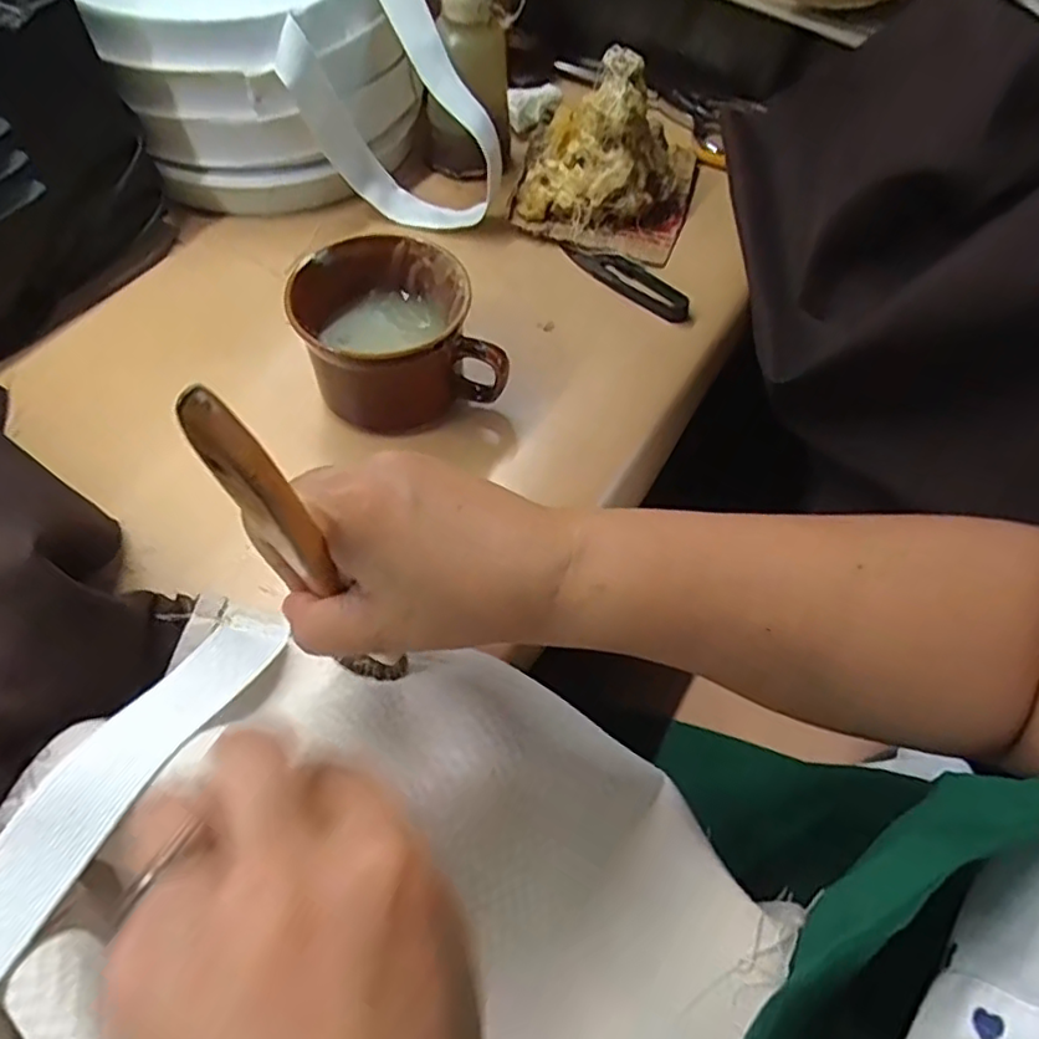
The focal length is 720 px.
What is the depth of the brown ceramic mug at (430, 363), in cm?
37.1
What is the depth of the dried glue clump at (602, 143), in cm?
46.3
